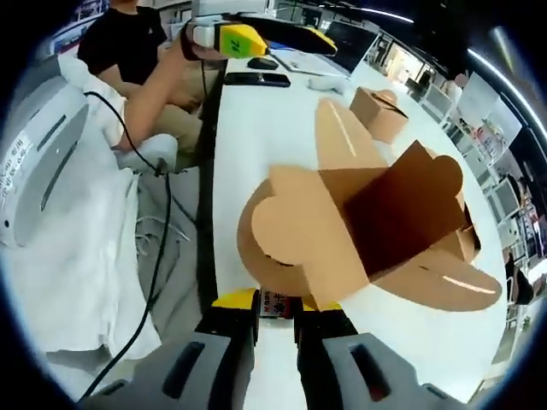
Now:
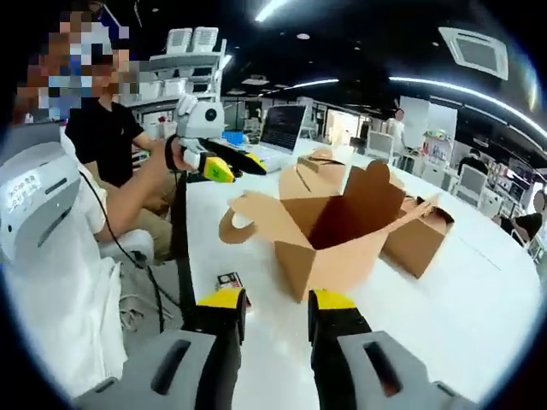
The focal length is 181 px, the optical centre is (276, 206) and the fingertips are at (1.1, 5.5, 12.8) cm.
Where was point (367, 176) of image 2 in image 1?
[431, 168]
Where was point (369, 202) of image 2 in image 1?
[424, 202]
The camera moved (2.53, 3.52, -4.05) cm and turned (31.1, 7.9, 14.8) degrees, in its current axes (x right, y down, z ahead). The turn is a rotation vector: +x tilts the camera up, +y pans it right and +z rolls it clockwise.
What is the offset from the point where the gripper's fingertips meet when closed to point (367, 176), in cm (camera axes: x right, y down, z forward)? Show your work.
In image 1: (431, 168)
Lens distortion: too large to triangulate
Depth by eye ≈ 19.5 cm
Right of the camera ≈ 10.9 cm
Down from the camera ≈ -3.6 cm
Offset = (right, down, depth) − fingertips = (10.9, -3.6, 19.5) − (1.1, 5.5, 12.8) = (9.8, -9.1, 6.7) cm
Would the fingertips close on that exact spot? no
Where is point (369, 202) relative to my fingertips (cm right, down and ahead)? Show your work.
In image 1: (424, 202)
Lens distortion: too large to triangulate
Depth by eye ≈ 18.9 cm
Right of the camera ≈ 10.8 cm
Down from the camera ≈ -0.4 cm
Offset = (right, down, depth) − fingertips = (10.8, -0.4, 18.9) − (1.1, 5.5, 12.8) = (9.7, -5.9, 6.1) cm
Would the fingertips close on that exact spot? no
